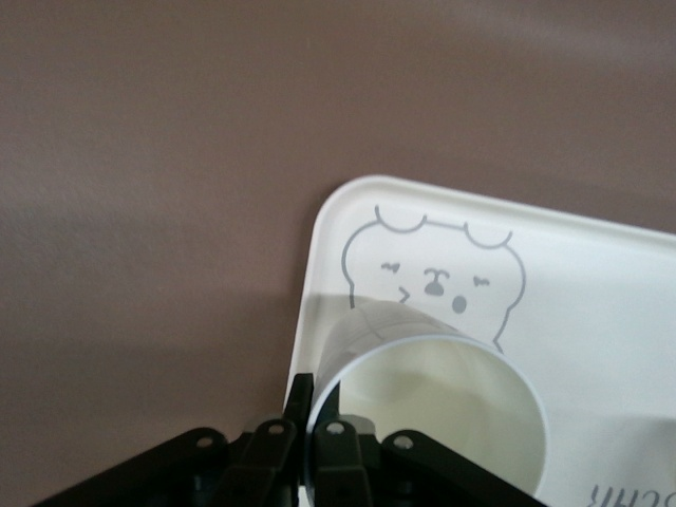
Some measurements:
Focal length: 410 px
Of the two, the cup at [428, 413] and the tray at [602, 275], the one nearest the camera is the cup.
